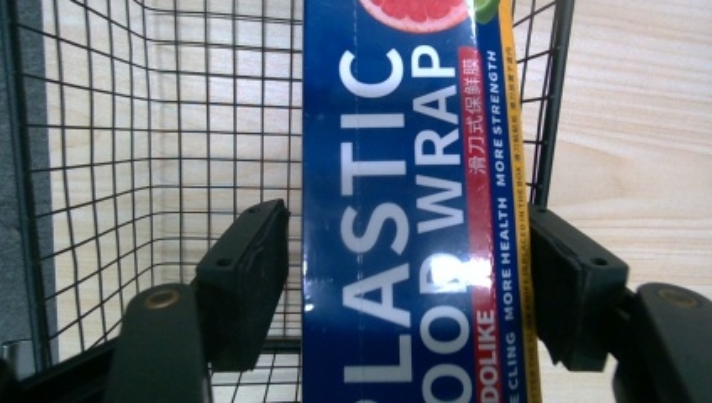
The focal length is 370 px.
A straight line from the spot at pixel (620, 157) to the plastic wrap box seen at (410, 209) would be 173 millimeters long.
The camera's distance to the plastic wrap box seen at (410, 209) comes out to 78 millimeters.
Measured point to point, the spot at pixel (316, 251) and the spot at pixel (136, 261) are 150 millimeters apart.
